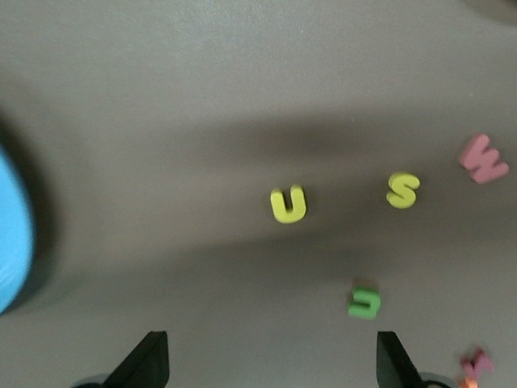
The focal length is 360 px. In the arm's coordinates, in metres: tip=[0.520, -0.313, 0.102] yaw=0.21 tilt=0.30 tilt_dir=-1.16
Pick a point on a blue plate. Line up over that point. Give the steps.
Blue plate: pixel (16, 228)
Going straight down, the gripper lands at: (272, 234)
Error right in the image ~ -0.165 m
Error up in the image ~ 0.023 m
Image right, in the arm's axes = (cos(yaw), sin(yaw)) = (cos(0.21), sin(0.21)) = (0.978, 0.208)
Image up, in the arm's axes = (-sin(yaw), cos(yaw)) = (-0.208, 0.978)
Move = error right * image right + error up * image up = -0.165 * (0.978, 0.208) + 0.023 * (-0.208, 0.978) = (-0.166, -0.012) m
New position = tip + move = (0.520, -0.313) + (-0.166, -0.012) = (0.354, -0.325) m
Distance to move = sqrt((-0.166)**2 + (-0.012)**2) = 0.166 m
Lined up already (within 0.02 m)? 0.166 >= 0.02, so no
